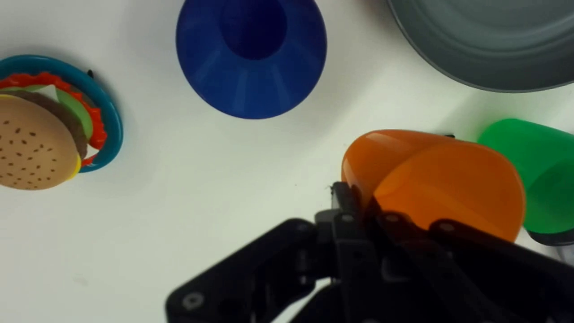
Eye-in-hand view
Is the point at column 22, row 116 more than 10 cm from where the picture was taken? Return a boolean.
True
Is the camera closer to the point at column 92, row 198 than to the point at column 538, row 57? Return a boolean.
False
Depth check: which is nearer the camera, the point at column 312, row 209 or the point at column 459, row 192?
The point at column 459, row 192
How far into the scene is the point at column 152, row 31, counting from the camera? A rough figure will do.
24 cm
What depth would a depth sensor at the camera report for the point at column 234, row 222? A rough figure will do.
34 cm
need distance the point at column 92, row 198 to the point at column 234, row 222
A rough figure will do.
13 cm
How far would I have to move to get from the point at column 152, row 31 to the point at column 459, row 192 in a straight line? A rough figure will do.
23 cm
